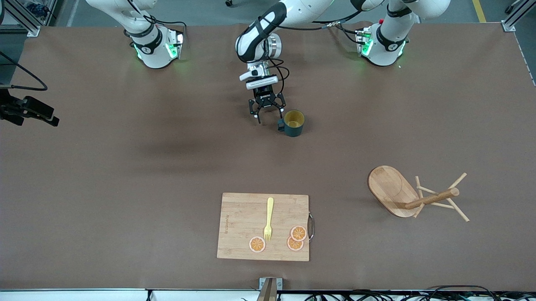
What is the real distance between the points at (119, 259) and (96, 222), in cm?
17.3
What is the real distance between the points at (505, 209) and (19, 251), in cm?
179.6
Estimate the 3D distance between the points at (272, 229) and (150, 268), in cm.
45.7
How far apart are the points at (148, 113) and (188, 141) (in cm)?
23.1
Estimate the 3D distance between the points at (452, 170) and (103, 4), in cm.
144.3
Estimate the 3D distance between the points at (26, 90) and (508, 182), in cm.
208.0
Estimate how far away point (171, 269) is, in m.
0.985
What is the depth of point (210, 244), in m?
1.013
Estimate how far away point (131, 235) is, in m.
1.029
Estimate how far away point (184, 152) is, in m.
1.145
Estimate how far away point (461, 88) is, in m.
1.228
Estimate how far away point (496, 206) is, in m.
1.039
